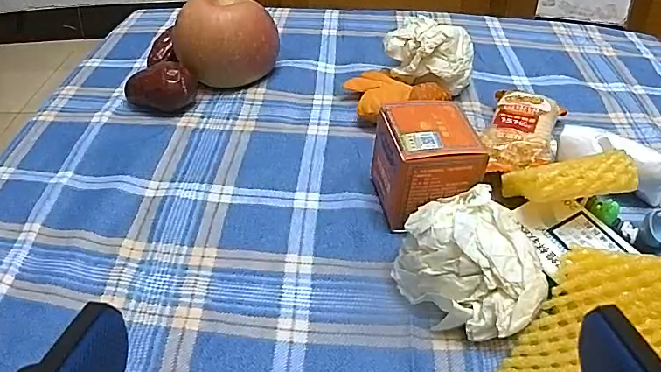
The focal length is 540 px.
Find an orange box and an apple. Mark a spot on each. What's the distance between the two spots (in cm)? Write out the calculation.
Orange box: at (429, 156), depth ≈ 24.0 cm
Apple: at (225, 38), depth ≈ 34.7 cm
Gap across the image ≈ 14.4 cm
Depth gap = 34.7 - 24.0 = 10.7 cm
Straight-line distance = sqrt(gap across the image^2 + depth gap^2) = sqrt(14.4^2 + 10.7^2) = 17.9 cm
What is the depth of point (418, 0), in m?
1.884
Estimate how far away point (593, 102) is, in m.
0.380
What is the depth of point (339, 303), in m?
0.231
